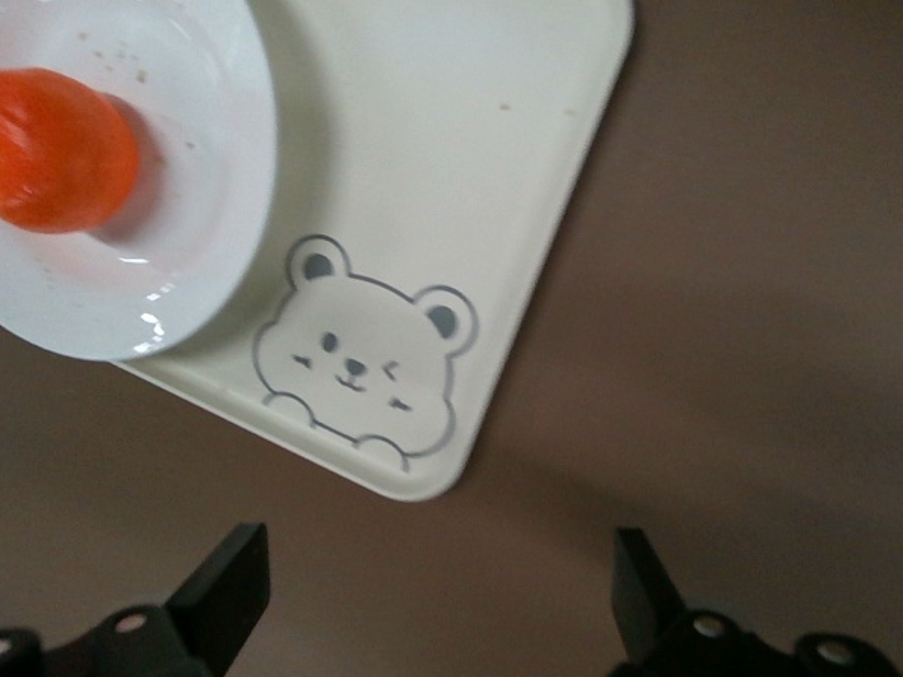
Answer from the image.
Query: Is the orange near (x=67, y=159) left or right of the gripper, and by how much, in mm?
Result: From here, 174 mm left.
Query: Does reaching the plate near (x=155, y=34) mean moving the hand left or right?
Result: Going by the photo, left.
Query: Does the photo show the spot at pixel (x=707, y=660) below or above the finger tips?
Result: In the photo, the spot at pixel (x=707, y=660) is below the finger tips.
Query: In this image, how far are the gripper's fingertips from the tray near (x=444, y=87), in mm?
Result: The gap is 194 mm.
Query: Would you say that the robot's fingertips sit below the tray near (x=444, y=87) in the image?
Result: Yes.
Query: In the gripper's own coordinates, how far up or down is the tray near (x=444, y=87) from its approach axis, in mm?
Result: You'd move 155 mm up.
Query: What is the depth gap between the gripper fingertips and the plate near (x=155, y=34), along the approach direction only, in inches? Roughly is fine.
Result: The plate near (x=155, y=34): 6 in.
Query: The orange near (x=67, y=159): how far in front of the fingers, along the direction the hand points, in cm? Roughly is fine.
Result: 11 cm more.
